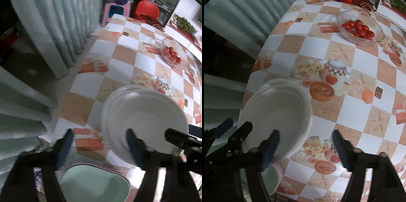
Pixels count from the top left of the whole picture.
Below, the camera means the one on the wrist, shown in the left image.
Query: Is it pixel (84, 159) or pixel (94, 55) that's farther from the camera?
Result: I think pixel (94, 55).
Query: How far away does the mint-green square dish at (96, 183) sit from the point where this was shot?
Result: The camera is 14.4cm from the mint-green square dish at (96, 183).
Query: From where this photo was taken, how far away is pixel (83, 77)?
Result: It's about 22.1cm away.
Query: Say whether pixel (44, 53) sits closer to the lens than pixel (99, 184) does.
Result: No.
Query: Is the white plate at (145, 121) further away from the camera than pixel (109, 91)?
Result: No.
